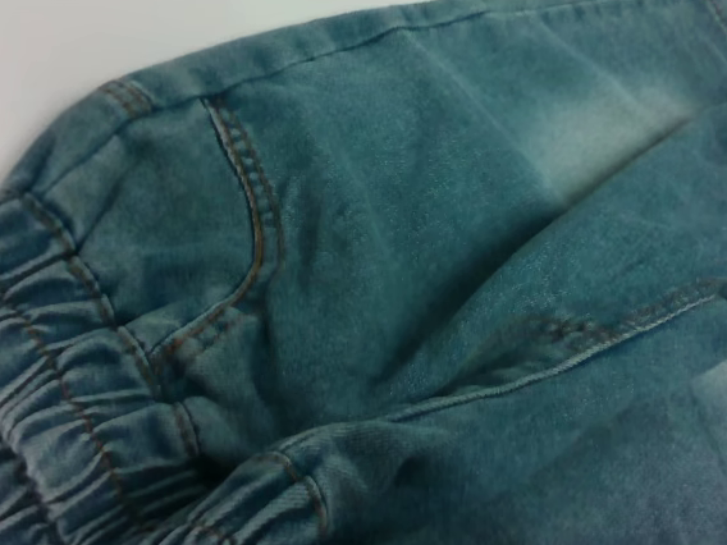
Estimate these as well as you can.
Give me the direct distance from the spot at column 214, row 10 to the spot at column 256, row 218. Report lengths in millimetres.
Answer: 100 mm.
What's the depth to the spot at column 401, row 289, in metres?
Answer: 0.286 m.
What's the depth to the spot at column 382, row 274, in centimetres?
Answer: 28.4 cm.
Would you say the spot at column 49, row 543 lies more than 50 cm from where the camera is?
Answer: Nope.
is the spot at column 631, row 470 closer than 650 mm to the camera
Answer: Yep.
